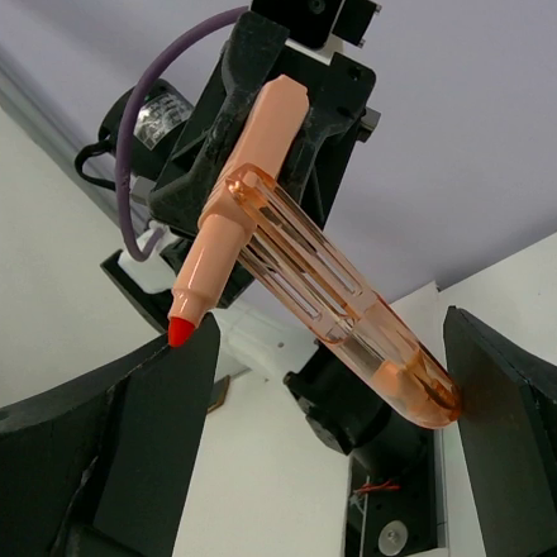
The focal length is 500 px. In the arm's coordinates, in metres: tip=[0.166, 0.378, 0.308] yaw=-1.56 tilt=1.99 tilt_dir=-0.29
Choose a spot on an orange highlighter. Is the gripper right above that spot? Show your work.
Orange highlighter: pixel (251, 222)
Where the gripper would land: below the picture
Error right in the picture ≈ 0.006 m
Error up in the picture ≈ -0.020 m, after correcting for the viewing angle (in raw pixels, the point is above the landing spot)
Picture right, in the arm's axes = (cos(yaw), sin(yaw)) = (cos(-1.56), sin(-1.56)) = (0.011, -1.000)
Picture up, in the arm's axes = (-sin(yaw), cos(yaw)) = (1.000, 0.011)
Move = error right * picture right + error up * picture up = 0.006 * (0.011, -1.000) + (-0.020) * (1.000, 0.011) = (-0.020, -0.006) m
Target = tip + move = (0.166, 0.378) + (-0.020, -0.006) = (0.146, 0.372) m
Length of the move = sqrt((-0.020)^2 + (-0.006)^2) = 0.021 m
Lined up (within 0.02 m)? 0.021 >= 0.02, so no
